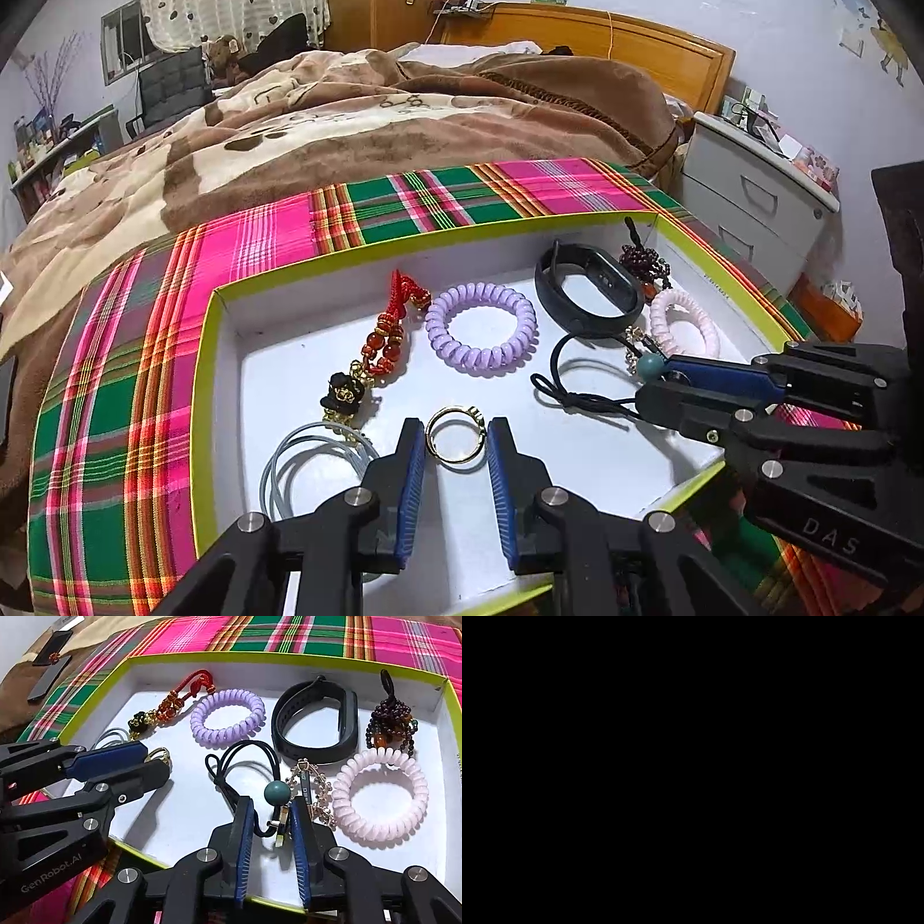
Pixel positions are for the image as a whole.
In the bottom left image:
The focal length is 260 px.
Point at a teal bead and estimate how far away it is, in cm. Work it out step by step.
Pixel: (277, 792)
Opposite edges: (264, 793), (291, 793)
Size in pixels = 291 − 264 = 27 px
Actual size ≈ 1.3 cm
Distance from the camera = focal length × actual size ÷ size in pixels = 260 × 1.3 ÷ 27 = 12.5 cm
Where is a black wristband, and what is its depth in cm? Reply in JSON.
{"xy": [350, 727], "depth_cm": 14.7}
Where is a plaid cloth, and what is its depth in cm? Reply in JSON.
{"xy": [399, 638], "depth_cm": 23.9}
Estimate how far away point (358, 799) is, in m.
0.136
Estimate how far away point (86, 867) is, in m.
0.077
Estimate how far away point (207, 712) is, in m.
0.192
